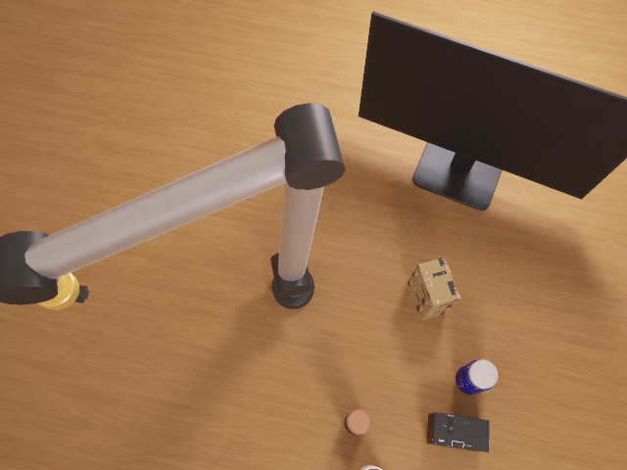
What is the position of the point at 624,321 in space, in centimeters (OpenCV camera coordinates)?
(78.1, 21.8, 136.5)

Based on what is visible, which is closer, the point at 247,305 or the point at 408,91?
the point at 408,91

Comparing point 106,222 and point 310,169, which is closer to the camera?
point 310,169

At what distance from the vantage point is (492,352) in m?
1.34

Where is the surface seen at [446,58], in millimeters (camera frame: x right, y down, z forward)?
(278, -370, 1136)

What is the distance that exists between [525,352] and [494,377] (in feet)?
0.64

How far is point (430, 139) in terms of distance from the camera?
1.42m

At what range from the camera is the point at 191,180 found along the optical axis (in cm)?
75.3

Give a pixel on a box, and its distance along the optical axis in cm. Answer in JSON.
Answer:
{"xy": [433, 289], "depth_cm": 123.0}

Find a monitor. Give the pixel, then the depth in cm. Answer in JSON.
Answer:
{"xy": [488, 115], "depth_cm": 123.9}

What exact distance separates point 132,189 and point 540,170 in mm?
1072

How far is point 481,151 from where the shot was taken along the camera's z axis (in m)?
1.37

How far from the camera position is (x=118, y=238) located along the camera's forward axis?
2.538ft

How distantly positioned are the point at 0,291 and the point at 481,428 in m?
0.99

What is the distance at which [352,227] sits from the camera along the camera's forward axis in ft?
4.79

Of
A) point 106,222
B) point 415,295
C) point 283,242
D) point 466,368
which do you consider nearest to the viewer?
point 106,222

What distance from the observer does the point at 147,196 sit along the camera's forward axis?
0.77 metres

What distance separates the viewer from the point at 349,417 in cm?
116.0

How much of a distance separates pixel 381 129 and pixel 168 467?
1.04 metres
